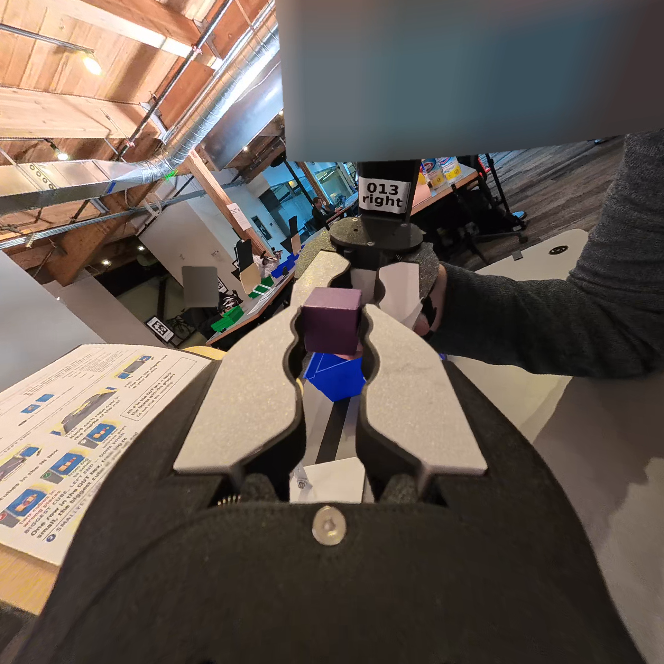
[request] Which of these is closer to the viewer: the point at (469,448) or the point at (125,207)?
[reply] The point at (469,448).
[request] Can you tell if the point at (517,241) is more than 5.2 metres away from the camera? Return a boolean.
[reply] False
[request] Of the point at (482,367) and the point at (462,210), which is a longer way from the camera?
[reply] The point at (462,210).
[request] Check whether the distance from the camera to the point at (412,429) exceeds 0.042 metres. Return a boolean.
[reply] True
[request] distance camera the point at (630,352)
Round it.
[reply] Approx. 0.30 metres.
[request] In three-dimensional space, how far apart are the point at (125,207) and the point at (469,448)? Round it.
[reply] Approx. 6.32 metres.
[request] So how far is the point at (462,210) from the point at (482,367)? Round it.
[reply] Approx. 2.07 metres.
